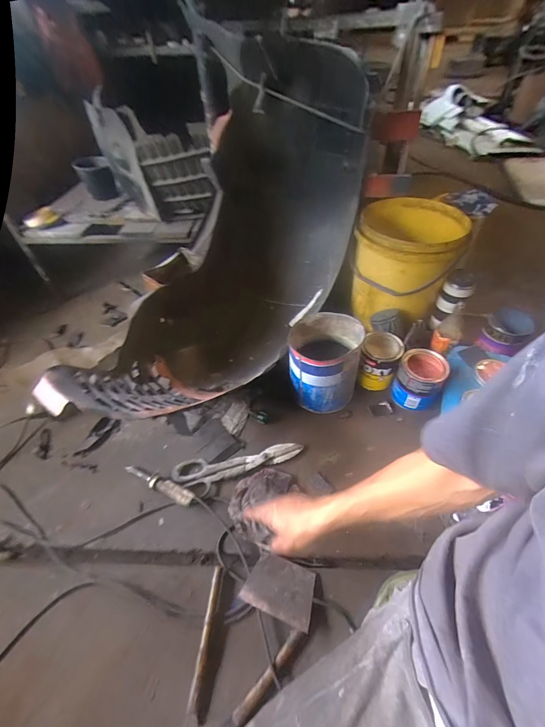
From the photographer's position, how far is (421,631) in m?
0.310

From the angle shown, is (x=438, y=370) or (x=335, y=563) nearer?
(x=335, y=563)

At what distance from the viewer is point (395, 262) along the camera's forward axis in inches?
30.88

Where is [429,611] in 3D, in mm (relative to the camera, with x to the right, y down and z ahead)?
(154, 243, 312)

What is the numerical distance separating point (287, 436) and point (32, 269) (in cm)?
97.4

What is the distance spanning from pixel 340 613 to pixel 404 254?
29.14 inches

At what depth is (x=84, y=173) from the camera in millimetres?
1027

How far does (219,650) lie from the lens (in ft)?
1.668

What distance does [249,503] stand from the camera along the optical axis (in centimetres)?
63.5

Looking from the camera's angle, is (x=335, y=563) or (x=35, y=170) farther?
(x=35, y=170)

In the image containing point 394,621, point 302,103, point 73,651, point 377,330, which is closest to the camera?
point 394,621

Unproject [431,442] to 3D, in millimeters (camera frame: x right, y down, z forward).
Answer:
(155, 77, 310)

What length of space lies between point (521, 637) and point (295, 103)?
2.977 feet

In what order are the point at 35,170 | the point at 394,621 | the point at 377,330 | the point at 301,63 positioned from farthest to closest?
the point at 35,170, the point at 377,330, the point at 301,63, the point at 394,621

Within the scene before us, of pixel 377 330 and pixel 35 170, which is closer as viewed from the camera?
pixel 377 330

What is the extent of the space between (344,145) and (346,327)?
45.1 centimetres

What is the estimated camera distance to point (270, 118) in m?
0.740

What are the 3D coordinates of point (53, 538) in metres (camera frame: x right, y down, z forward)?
(-0.433, 0.347, 0.631)

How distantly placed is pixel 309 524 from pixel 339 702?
7.07 inches

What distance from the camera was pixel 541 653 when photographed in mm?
232

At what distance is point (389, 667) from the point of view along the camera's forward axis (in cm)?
30.8

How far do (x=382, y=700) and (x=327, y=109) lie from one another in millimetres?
947

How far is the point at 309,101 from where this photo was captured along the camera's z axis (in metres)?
0.683
